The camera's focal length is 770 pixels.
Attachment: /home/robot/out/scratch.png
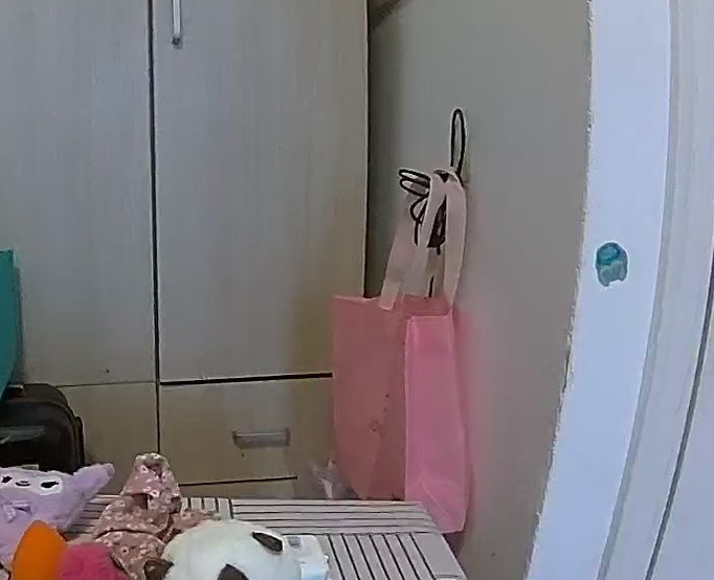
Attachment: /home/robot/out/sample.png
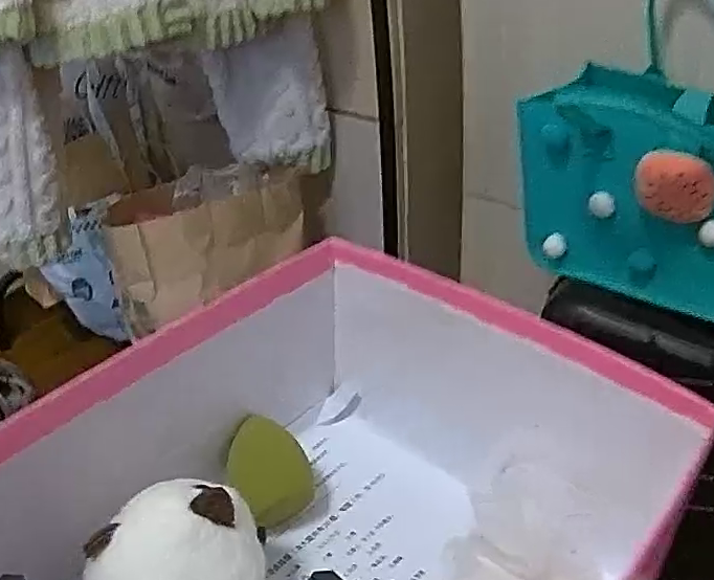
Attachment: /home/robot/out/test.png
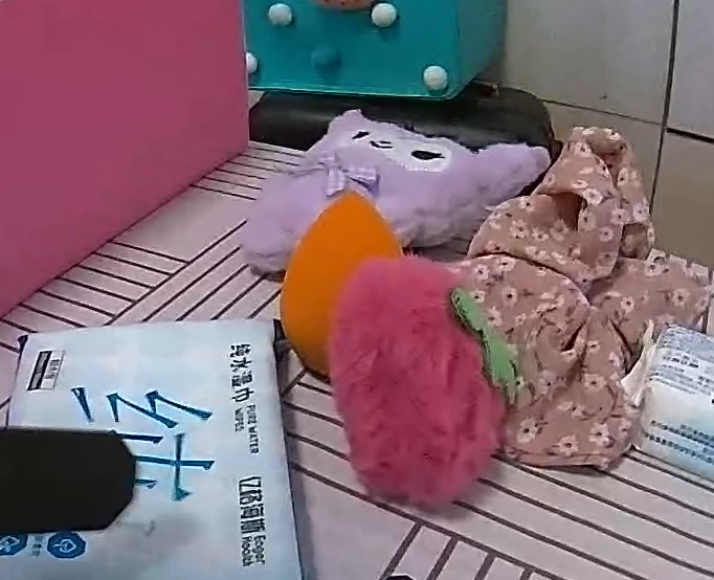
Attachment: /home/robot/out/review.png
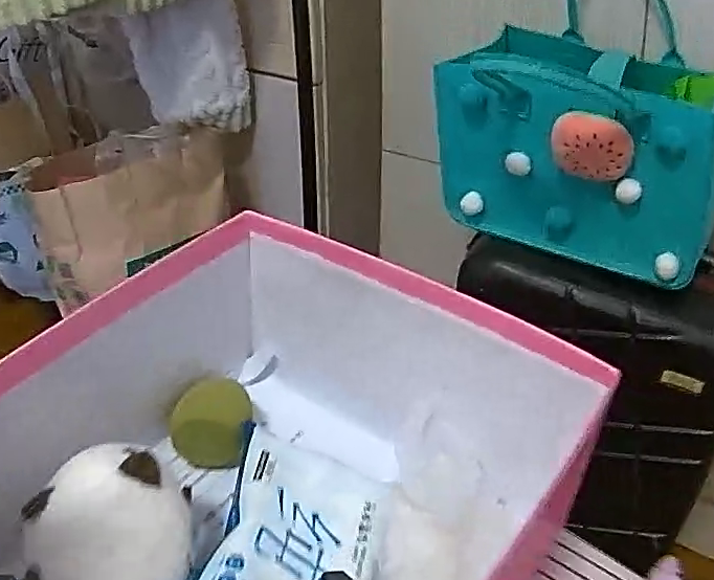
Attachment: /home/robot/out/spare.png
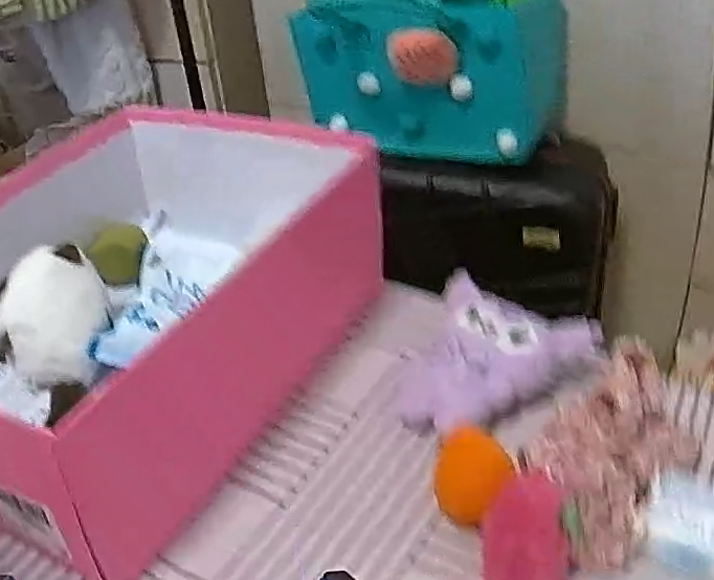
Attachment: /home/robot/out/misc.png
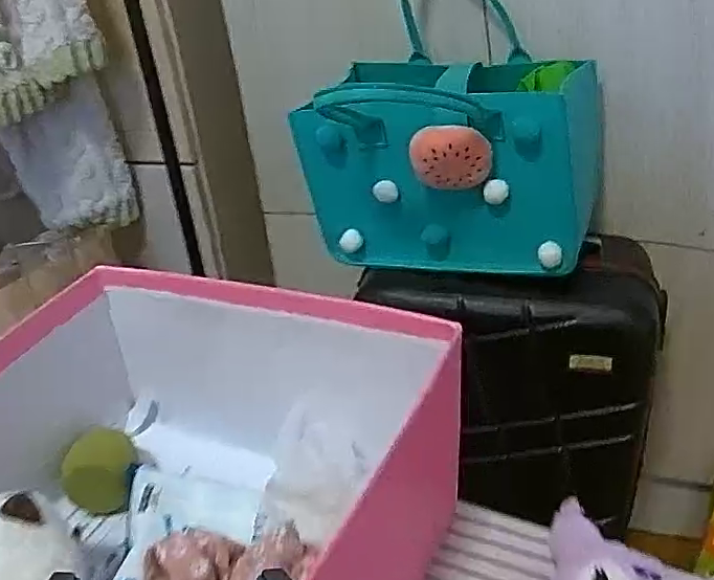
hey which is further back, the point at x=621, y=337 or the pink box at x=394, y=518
the point at x=621, y=337
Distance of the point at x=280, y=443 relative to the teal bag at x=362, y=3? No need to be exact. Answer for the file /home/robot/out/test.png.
approx. 0.70 m
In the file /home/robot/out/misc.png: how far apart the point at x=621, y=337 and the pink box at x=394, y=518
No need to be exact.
approx. 0.59 m
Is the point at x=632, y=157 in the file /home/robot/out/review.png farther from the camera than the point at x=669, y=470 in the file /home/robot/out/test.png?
yes
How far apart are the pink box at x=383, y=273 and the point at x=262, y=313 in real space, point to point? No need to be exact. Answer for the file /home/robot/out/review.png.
approx. 0.09 m
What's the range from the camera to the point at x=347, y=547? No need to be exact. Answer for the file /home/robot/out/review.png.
approx. 0.34 m
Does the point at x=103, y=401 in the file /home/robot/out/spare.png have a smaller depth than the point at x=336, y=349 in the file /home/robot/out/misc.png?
yes
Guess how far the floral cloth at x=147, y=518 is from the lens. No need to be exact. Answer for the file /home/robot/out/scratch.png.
approx. 0.45 m
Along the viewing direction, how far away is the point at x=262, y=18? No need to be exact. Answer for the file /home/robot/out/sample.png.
approx. 1.09 m
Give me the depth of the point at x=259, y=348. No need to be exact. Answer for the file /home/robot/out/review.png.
approx. 0.44 m
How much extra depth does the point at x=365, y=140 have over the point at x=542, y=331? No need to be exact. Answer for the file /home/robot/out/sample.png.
approx. 0.98 m
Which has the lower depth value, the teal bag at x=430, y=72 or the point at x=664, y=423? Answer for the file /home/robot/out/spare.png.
the point at x=664, y=423
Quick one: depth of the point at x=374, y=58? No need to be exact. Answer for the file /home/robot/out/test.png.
approx. 0.84 m
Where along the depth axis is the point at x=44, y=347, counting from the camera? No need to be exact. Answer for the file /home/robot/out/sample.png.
approx. 1.69 m
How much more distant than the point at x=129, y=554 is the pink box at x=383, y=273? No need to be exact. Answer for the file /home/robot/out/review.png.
approx. 0.09 m
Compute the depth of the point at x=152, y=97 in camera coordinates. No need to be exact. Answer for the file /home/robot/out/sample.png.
approx. 1.52 m
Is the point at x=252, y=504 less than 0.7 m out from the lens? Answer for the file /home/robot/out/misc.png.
yes
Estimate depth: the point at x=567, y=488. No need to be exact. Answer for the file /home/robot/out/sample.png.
approx. 0.34 m
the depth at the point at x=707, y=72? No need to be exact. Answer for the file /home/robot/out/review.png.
approx. 0.79 m
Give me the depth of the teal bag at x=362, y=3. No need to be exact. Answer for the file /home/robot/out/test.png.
approx. 0.80 m
